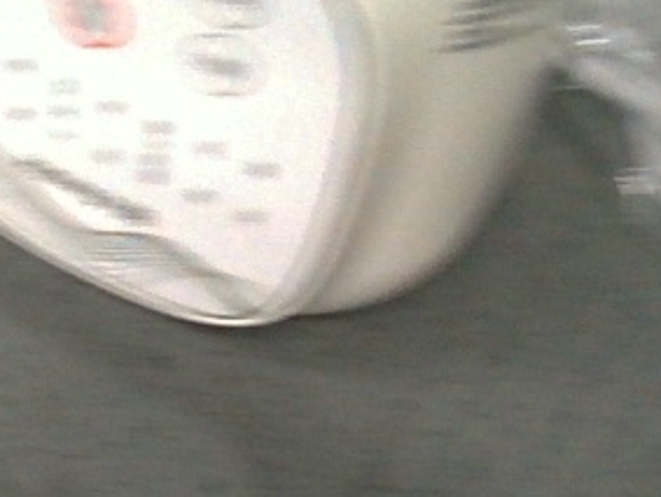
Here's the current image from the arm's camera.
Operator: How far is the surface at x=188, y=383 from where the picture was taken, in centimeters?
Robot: 29.7
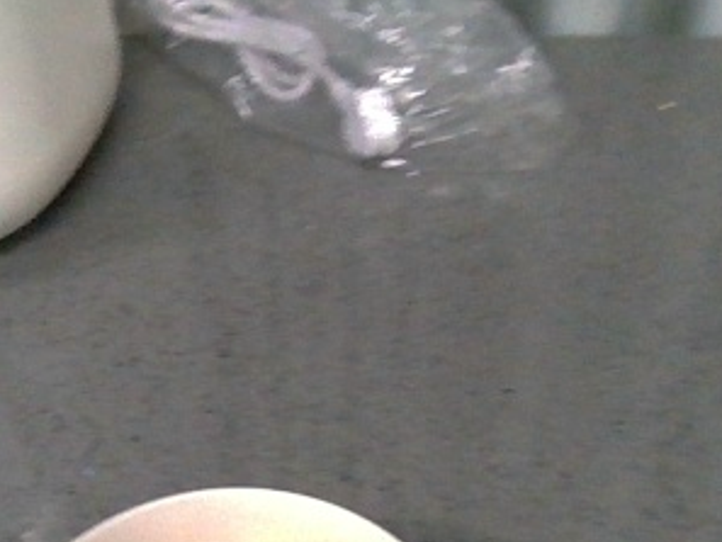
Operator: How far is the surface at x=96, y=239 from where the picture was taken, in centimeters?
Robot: 43.6
